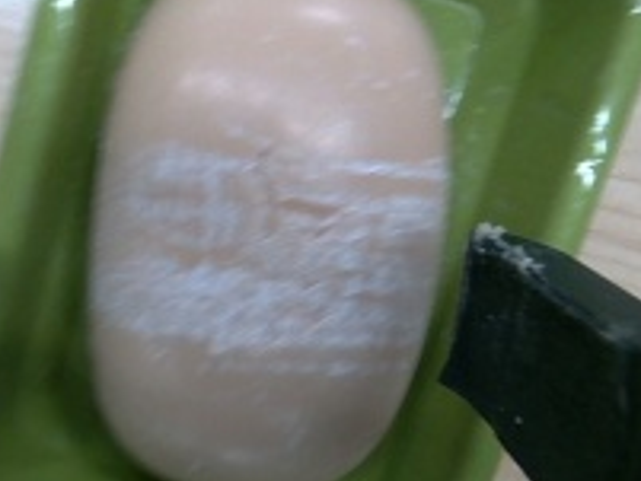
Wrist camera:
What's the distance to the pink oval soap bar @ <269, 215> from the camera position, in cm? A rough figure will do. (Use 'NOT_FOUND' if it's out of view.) Approx. 10 cm
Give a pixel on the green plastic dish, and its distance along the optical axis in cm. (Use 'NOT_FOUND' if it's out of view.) <620, 65>, 12 cm
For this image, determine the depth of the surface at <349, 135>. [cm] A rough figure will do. Approx. 10 cm
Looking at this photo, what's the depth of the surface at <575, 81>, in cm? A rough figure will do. Approx. 13 cm
